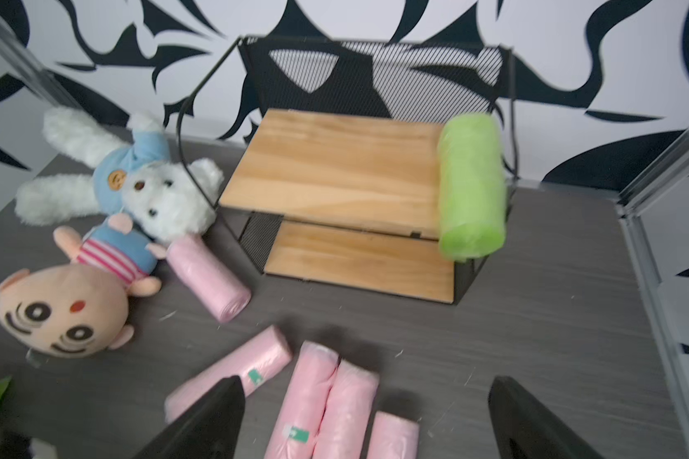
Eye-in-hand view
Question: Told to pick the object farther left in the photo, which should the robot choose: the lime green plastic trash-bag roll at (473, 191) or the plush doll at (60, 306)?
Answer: the plush doll

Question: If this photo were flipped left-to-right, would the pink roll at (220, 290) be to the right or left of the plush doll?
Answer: left

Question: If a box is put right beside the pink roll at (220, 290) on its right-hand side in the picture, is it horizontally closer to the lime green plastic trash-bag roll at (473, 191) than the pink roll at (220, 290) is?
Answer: yes

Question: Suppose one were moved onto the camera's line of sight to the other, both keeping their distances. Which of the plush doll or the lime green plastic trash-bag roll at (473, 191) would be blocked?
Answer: the plush doll

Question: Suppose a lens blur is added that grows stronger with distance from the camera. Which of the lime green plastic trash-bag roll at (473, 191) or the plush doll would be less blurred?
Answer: the lime green plastic trash-bag roll

